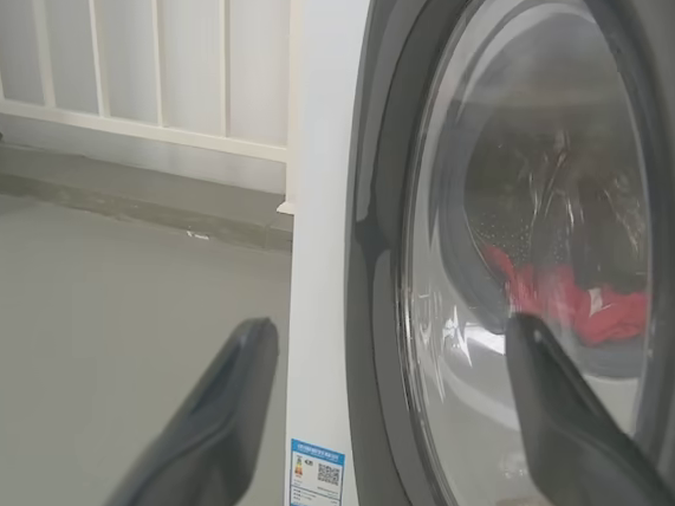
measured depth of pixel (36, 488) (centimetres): 76.7
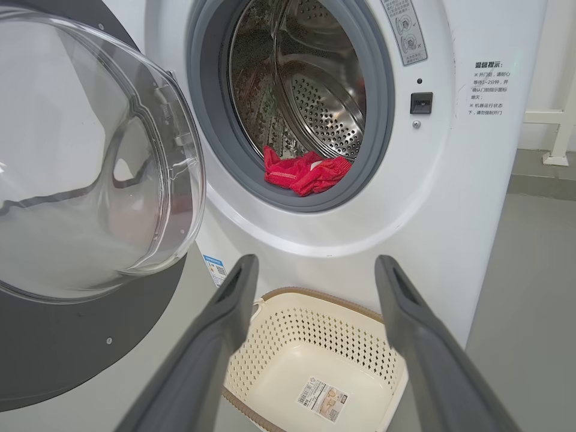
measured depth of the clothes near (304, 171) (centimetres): 53.4
